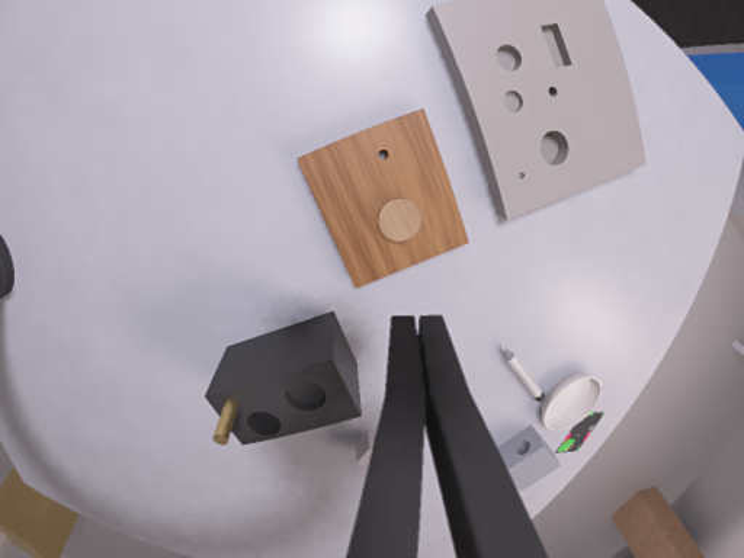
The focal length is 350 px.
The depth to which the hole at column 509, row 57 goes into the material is 11 millimeters.
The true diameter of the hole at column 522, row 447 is 21 millimeters.
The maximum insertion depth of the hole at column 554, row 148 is 17 millimeters.
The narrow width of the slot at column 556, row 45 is 19 millimeters.
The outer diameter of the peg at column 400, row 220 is 34 millimeters.
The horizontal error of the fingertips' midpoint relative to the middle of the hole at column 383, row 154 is 46 millimeters.
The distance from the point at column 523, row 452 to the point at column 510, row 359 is 160 millimeters.
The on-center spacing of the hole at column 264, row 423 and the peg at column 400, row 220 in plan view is 191 millimeters.
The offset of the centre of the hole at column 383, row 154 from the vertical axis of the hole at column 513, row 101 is 113 millimeters.
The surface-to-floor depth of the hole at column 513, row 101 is 7 millimeters.
